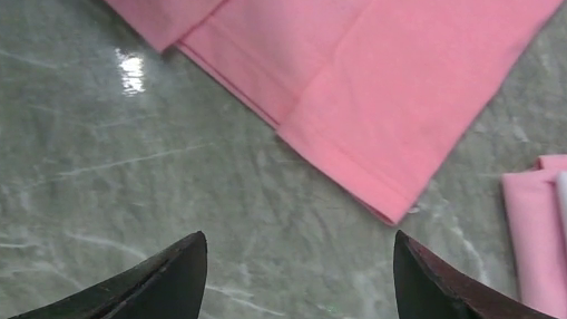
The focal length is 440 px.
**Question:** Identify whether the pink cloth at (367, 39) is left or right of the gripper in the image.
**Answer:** Right.

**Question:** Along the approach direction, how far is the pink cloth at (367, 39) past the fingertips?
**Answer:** About 15.5 centimeters.

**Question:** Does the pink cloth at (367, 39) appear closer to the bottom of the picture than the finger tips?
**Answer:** No.

